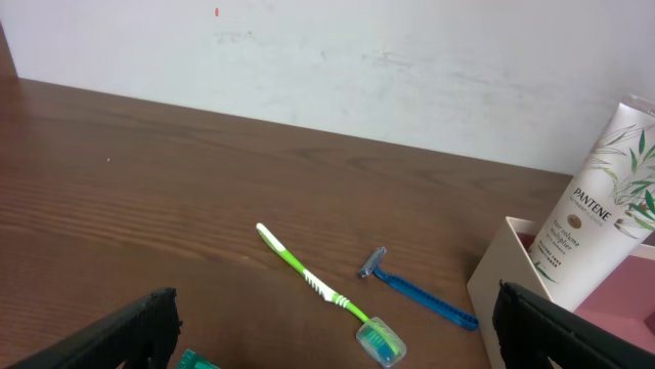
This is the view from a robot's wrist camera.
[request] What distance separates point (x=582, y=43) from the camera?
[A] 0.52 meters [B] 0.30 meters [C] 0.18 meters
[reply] A
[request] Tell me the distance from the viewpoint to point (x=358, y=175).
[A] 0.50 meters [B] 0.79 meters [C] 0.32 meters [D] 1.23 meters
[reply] A
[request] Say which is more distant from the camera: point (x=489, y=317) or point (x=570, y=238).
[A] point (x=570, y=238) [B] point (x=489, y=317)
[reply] B
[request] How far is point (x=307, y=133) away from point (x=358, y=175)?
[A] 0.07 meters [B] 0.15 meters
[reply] B
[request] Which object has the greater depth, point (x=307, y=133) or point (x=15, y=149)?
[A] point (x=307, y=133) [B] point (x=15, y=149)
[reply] A
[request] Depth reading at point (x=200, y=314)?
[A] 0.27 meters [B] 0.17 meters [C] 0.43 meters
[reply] A
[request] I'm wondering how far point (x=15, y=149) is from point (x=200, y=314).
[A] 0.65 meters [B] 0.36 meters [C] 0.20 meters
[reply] B
